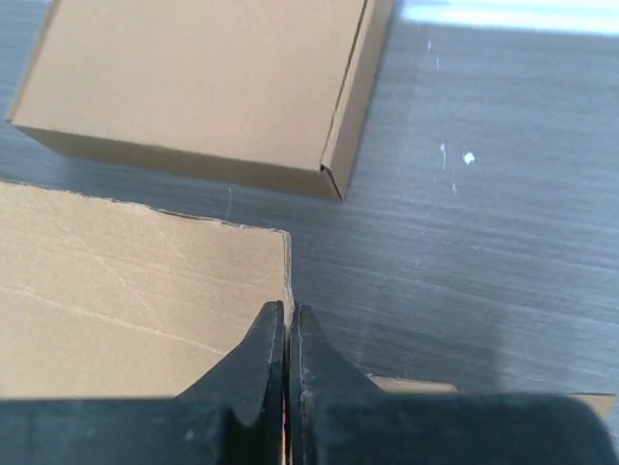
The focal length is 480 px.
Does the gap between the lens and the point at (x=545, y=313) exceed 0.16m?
Yes

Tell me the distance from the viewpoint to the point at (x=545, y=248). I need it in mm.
The camera is 309mm from the point at (x=545, y=248).

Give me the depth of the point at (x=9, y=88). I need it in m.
Estimated at 0.453m.

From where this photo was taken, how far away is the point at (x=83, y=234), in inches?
8.3in, roughly.

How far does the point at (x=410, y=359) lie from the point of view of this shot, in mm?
Close to 306mm.

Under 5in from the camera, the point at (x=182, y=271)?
No

